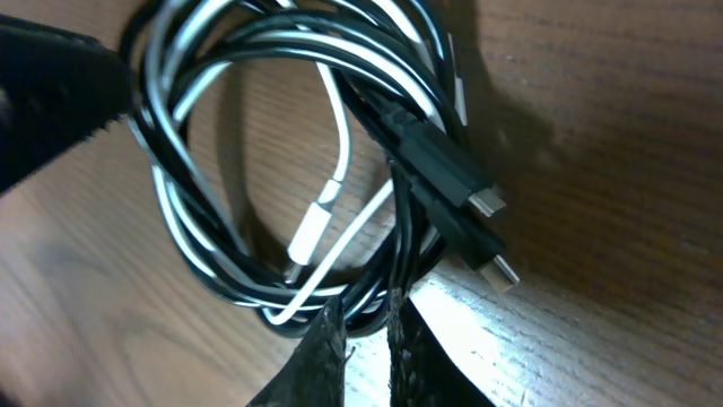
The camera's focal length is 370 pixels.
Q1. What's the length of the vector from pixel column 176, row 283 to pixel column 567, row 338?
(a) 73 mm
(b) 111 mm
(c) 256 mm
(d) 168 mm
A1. d

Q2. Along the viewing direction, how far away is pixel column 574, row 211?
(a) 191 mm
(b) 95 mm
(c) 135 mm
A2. b

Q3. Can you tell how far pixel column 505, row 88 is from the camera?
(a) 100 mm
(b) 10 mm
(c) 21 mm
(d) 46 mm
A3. a

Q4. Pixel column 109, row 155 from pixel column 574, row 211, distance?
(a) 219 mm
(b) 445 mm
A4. a

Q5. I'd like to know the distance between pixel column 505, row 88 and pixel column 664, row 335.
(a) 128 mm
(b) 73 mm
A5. b

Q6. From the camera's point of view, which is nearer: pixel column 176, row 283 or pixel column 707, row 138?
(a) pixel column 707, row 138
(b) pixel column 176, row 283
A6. a

